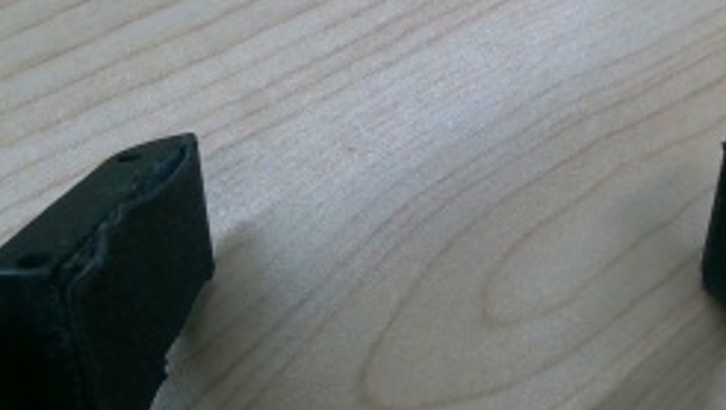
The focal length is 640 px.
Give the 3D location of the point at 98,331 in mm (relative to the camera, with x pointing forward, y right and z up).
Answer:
(67, -26, -13)

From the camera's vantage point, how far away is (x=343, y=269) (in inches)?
4.08

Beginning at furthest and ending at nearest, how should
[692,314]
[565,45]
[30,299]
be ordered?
[565,45] > [692,314] > [30,299]

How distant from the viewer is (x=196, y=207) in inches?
3.53

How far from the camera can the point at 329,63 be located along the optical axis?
4.68 inches

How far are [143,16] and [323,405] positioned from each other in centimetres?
8.1

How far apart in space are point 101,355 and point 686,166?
0.094m

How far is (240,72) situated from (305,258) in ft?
0.126

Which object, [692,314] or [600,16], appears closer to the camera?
[692,314]

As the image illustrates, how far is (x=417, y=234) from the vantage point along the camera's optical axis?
105mm

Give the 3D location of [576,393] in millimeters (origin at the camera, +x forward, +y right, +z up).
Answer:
(94, 32, -28)

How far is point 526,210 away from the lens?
0.346 ft

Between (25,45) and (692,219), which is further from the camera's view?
(25,45)

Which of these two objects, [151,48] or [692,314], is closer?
[692,314]

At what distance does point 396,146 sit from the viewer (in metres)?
0.112

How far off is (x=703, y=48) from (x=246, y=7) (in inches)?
3.45

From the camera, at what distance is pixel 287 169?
11.1 centimetres

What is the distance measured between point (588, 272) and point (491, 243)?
1.6 centimetres

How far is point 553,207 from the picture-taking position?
0.105 metres

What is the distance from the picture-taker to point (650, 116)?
111 mm

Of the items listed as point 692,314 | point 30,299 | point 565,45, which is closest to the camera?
point 30,299

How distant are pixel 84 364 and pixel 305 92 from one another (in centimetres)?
6.5

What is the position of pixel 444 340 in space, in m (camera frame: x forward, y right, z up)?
(0.098, 0.013, -0.021)
